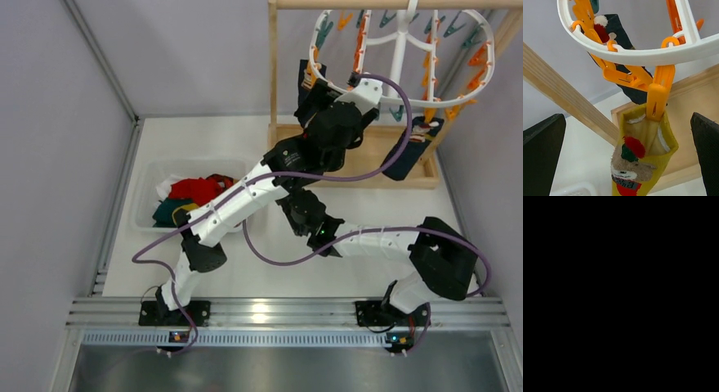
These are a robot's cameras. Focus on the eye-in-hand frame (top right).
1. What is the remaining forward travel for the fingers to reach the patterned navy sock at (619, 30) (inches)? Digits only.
6.3
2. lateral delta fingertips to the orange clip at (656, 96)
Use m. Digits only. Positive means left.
-0.024
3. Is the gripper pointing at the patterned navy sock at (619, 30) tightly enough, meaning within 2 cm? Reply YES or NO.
NO
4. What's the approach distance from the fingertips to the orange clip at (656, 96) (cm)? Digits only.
2.7
